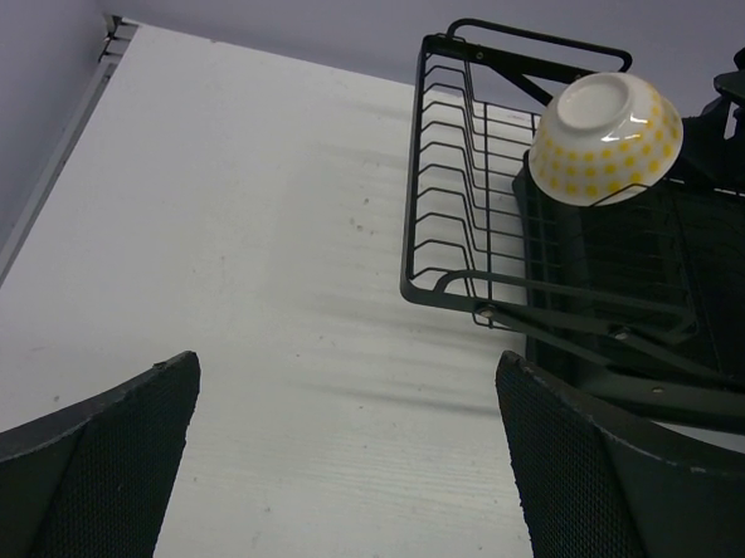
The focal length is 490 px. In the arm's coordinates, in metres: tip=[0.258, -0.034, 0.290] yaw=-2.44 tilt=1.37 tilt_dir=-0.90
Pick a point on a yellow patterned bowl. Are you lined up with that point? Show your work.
Yellow patterned bowl: at (608, 138)
Going straight down, the gripper lands at: (297, 510)
Error right in the picture ≈ 0.210 m
Error up in the picture ≈ 0.244 m
Picture right, in the arm's axes = (cos(yaw), sin(yaw)) = (cos(-2.44), sin(-2.44)) = (-0.764, -0.645)
Picture up, in the arm's axes = (-sin(yaw), cos(yaw)) = (0.645, -0.764)
Move = error right × picture right + error up × picture up = 0.210 × (-0.764, -0.645) + 0.244 × (0.645, -0.764) = (-0.003, -0.322) m
Goal = tip + move = (0.258, -0.034) + (-0.003, -0.322) = (0.255, -0.356) m
Distance to move = √((-0.003)² + (-0.322)²) = 0.322 m
Lined up (within 0.02 m)? 0.322 ≥ 0.02, so no
